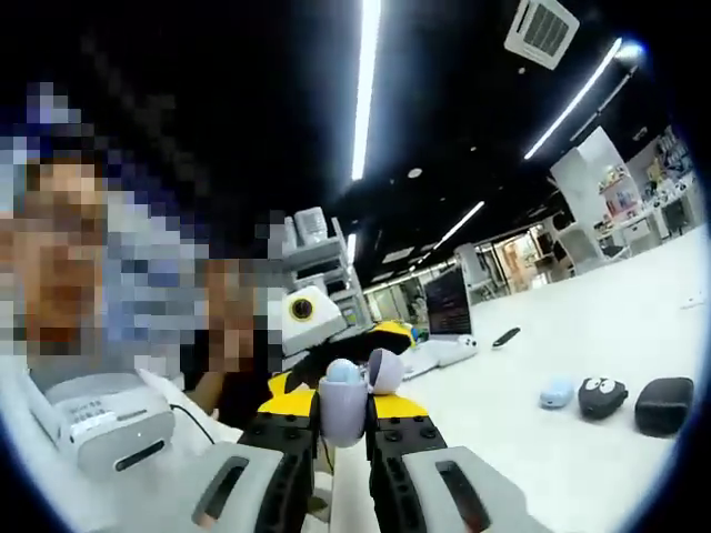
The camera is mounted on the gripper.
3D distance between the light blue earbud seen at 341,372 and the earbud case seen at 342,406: 1.6 centimeters
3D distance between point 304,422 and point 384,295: 571.7 centimeters
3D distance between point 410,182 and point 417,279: 293.3 centimeters
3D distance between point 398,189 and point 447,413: 342.6 centimeters
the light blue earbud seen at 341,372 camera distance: 9.9 centimeters
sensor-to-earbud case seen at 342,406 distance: 9.1 centimeters
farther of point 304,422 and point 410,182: Point 410,182
